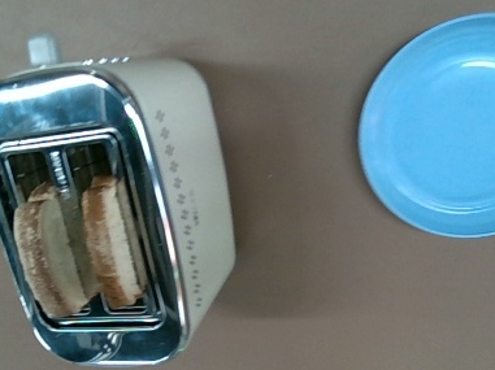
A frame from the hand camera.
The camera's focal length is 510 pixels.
What is the maximum extent of the bread slice at column 112, row 242? Roughly is fine. -> 10 centimeters
Along the viewing direction, how far away is the plate? Roughly is fine. -> 46 centimeters
So how far away from us is the toaster in this picture? Roughly is fine. -> 36 centimeters
